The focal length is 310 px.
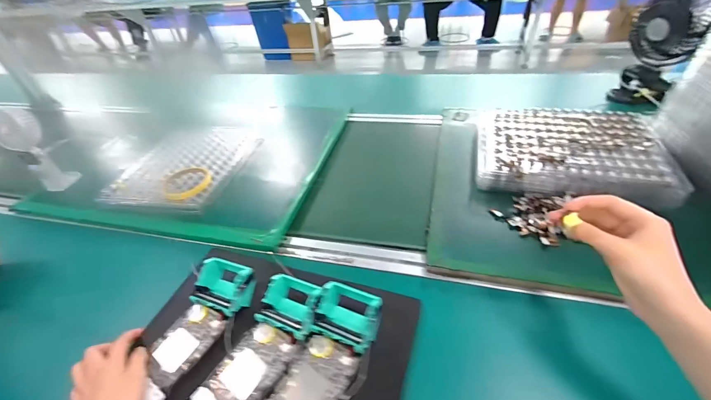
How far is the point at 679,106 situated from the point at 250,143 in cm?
86.1

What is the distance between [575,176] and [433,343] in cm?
35.2

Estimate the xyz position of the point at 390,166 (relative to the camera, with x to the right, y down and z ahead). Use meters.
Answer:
(0.079, -0.074, 0.694)

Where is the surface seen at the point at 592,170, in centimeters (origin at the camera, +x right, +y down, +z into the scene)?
(37.8, -4.8, 49.4)

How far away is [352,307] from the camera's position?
40.0 cm

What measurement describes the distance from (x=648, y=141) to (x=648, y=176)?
0.092m

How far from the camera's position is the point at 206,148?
71.8 cm

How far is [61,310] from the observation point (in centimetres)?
58.4

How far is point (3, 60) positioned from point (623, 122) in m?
1.842

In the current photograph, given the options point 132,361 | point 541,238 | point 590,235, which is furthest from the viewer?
point 541,238

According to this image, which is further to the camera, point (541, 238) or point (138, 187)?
point (138, 187)

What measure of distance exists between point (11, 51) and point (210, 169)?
111.6 cm

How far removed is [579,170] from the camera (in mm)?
498

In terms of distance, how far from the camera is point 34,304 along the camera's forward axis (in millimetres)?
556

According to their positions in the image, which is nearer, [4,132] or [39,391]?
[39,391]

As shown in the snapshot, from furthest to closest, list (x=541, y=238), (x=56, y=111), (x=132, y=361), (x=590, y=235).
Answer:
(x=56, y=111), (x=541, y=238), (x=132, y=361), (x=590, y=235)

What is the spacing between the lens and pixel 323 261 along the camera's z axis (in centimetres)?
47.9

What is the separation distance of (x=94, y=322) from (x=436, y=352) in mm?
671

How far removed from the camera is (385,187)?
0.694 metres

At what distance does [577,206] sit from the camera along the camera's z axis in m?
0.304

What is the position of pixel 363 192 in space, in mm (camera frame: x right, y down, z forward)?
(17, -17, 701)

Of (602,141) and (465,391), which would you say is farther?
(602,141)

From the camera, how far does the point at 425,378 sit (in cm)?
38.6
